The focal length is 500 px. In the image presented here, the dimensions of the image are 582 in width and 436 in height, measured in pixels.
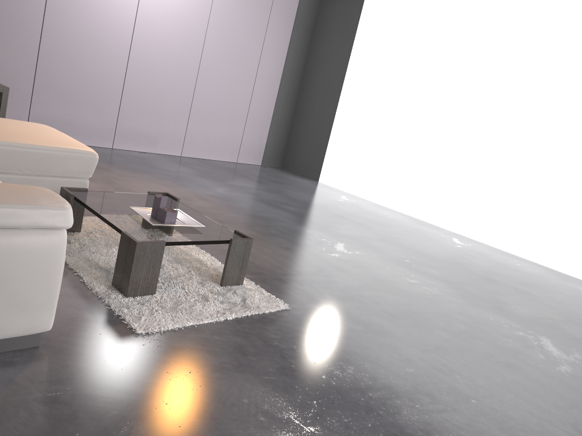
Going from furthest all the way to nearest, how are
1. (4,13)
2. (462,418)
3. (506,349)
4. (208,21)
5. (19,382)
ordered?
(208,21) → (4,13) → (506,349) → (462,418) → (19,382)

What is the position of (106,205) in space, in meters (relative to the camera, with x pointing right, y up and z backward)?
(-1.01, -0.07, -2.74)

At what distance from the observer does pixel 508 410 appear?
2142mm

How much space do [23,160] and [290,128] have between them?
536cm

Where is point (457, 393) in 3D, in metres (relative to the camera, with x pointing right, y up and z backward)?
(0.72, -0.87, -2.19)

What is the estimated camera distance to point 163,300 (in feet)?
7.70

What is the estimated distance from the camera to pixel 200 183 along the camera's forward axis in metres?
5.40

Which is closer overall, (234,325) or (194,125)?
(234,325)

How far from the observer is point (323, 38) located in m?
7.85

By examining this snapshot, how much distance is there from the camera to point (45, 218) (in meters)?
1.64

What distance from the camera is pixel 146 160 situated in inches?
235

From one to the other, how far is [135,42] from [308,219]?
311 centimetres

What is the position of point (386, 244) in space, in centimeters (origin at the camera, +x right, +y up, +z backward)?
(89, -48, -466)

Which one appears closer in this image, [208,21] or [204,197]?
[204,197]

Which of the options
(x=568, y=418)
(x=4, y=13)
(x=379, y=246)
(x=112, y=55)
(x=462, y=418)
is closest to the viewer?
(x=462, y=418)

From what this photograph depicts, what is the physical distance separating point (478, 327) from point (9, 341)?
2.51 meters

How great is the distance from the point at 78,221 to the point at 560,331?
125 inches

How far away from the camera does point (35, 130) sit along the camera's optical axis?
3.69m

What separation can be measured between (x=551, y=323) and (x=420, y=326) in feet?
4.13

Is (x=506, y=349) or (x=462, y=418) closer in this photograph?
(x=462, y=418)

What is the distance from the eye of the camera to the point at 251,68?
7.34 m

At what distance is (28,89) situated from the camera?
5375 mm

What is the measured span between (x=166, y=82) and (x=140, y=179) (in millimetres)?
2062
